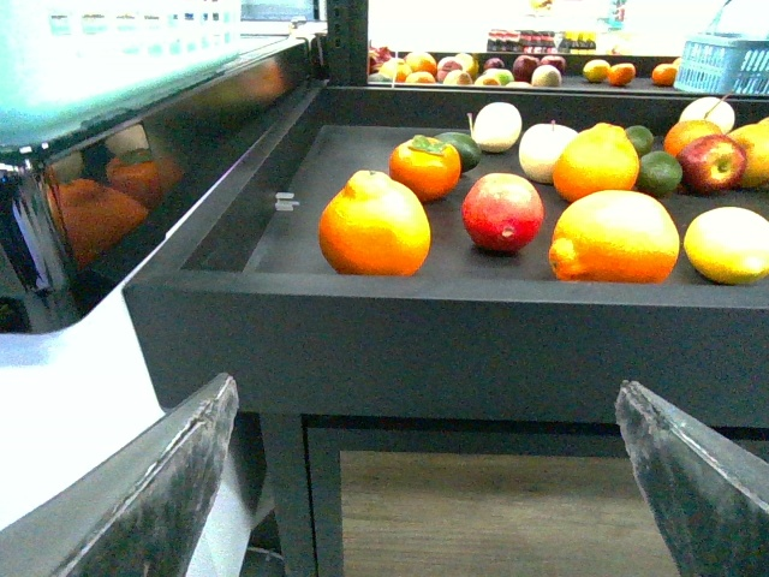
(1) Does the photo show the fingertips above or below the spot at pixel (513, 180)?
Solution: Below
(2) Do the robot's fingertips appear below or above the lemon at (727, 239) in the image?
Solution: Below
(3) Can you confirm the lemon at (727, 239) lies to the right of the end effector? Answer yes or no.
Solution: Yes
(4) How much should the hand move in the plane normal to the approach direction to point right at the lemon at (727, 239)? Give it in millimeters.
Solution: 268 millimeters right; 84 millimeters down
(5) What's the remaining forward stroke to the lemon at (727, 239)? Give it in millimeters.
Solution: 275 millimeters
